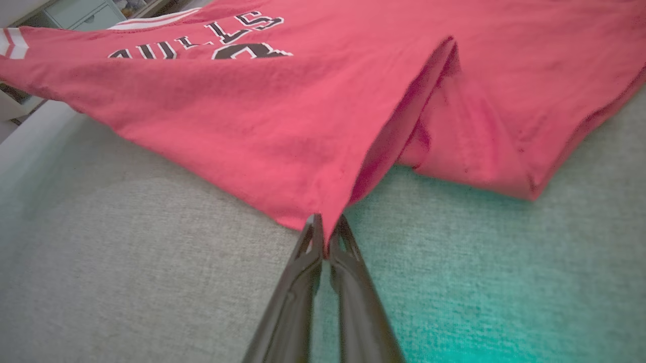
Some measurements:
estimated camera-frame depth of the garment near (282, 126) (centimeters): 12.7
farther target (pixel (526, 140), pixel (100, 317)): pixel (100, 317)
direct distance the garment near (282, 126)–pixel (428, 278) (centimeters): 9.6
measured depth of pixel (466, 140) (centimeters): 9.4
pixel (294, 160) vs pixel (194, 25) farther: pixel (194, 25)
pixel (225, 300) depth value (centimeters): 10.3
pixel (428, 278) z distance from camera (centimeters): 8.4
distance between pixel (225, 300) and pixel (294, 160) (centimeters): 6.8
